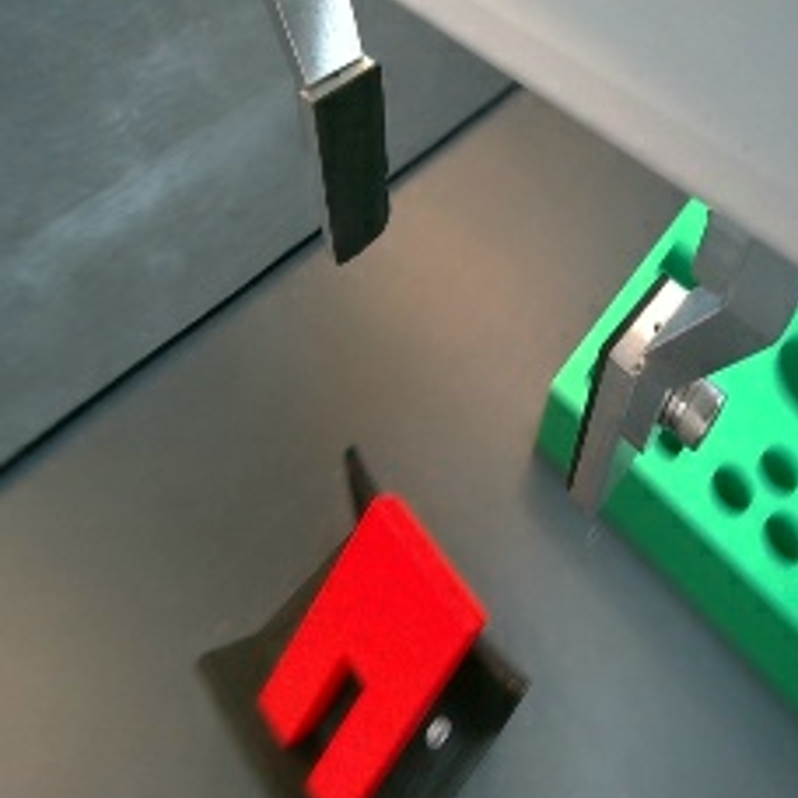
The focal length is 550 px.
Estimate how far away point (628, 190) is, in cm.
46.0
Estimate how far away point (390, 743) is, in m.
0.240
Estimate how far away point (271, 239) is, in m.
0.403
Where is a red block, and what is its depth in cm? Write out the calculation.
Pixel: (393, 614)
Endpoints: (301, 622), (430, 707)
Size in pixels = √((430 - 301)² + (707 - 622)²) = 154 px
Physical size ≈ 6.9 cm
Distance = focal length × physical size / size in pixels = 550 × 6.9 / 154 = 24.6 cm
